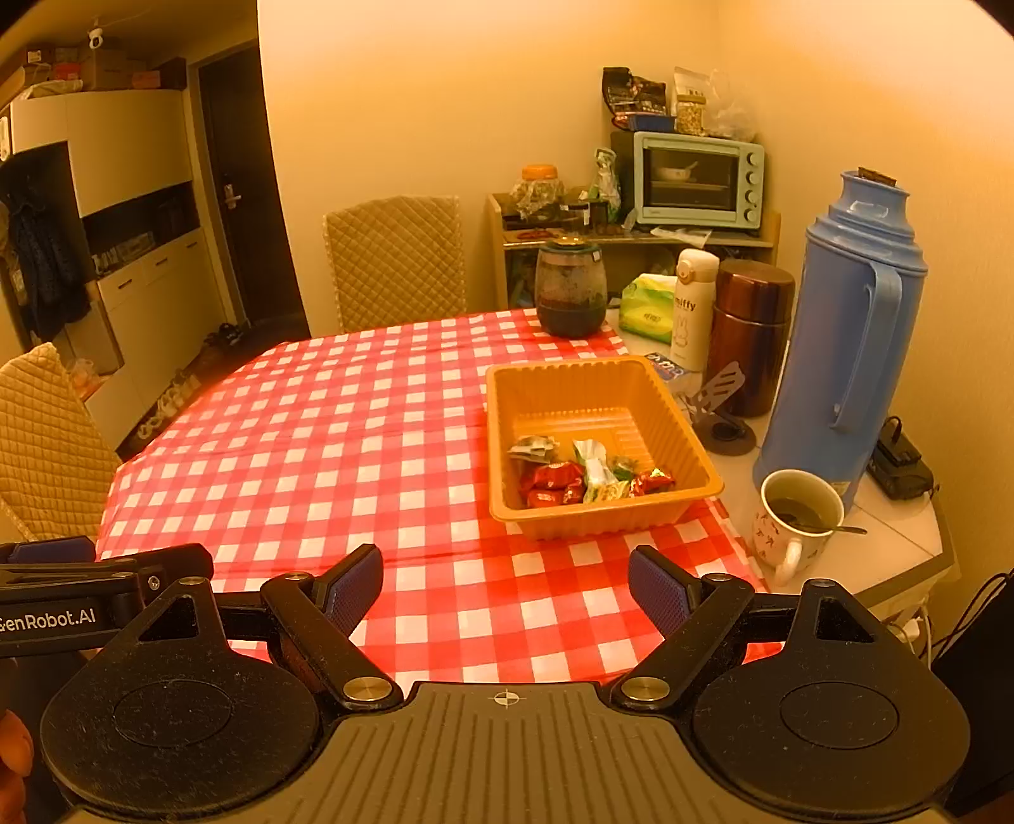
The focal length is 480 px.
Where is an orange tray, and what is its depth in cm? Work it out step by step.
Location: (666, 406)
Edges: (489, 455), (697, 438)
Span in pixels = sqrt((697 - 489)^2 + (455 - 438)^2) = 209 px
Actual span ≈ 21.5 cm
Distance from the camera = focal length * actual span / span in pixels = 480 * 21.5 / 209 = 49.4 cm
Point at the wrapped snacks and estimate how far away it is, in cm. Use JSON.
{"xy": [571, 473], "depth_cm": 49.3}
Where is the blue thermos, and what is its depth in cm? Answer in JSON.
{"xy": [843, 330], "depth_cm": 32.2}
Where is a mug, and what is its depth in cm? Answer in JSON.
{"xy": [801, 515], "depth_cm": 39.8}
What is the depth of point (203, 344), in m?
2.692
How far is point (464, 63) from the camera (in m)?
1.211
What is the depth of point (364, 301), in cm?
142.1
